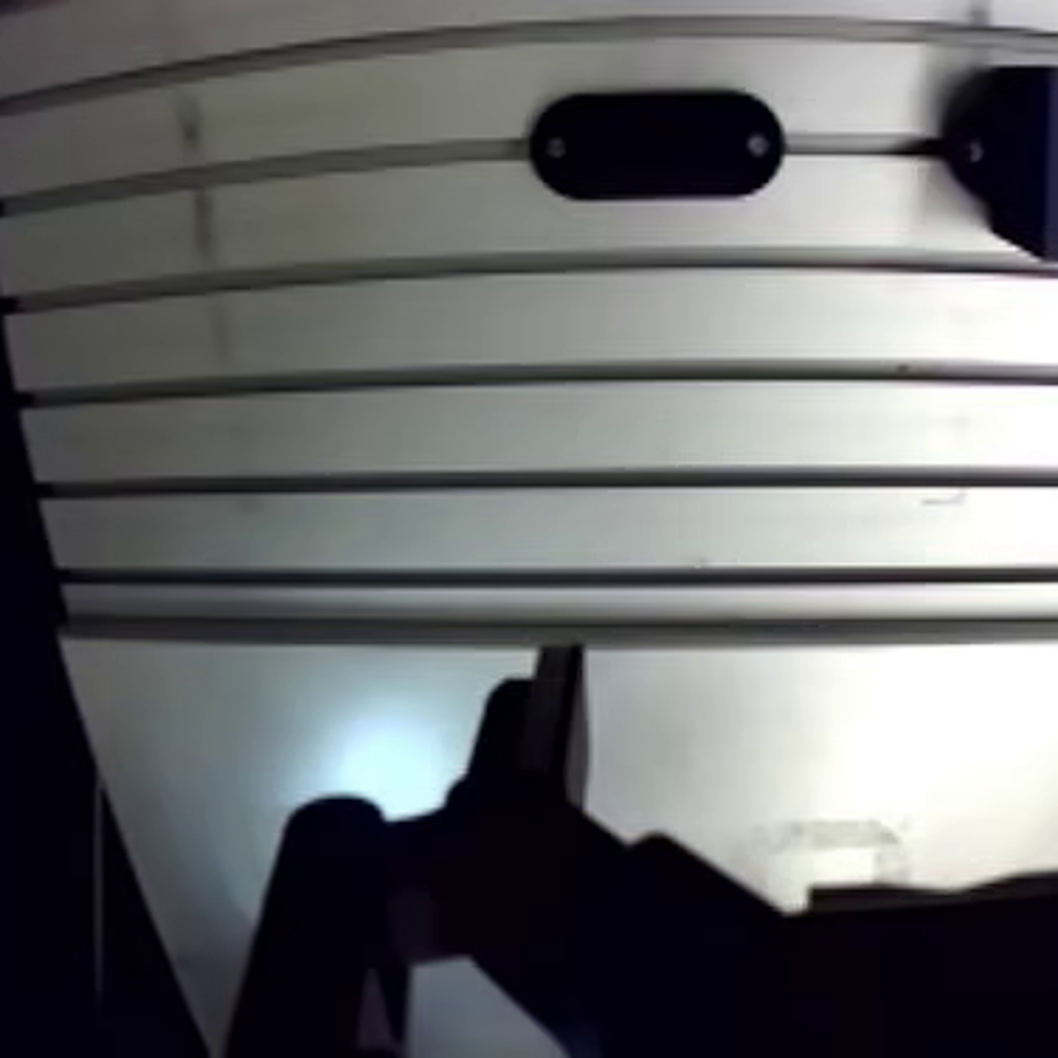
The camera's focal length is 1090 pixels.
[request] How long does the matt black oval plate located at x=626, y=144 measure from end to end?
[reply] 10.3 centimeters
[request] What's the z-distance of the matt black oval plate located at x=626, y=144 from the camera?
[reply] 41.3 centimeters
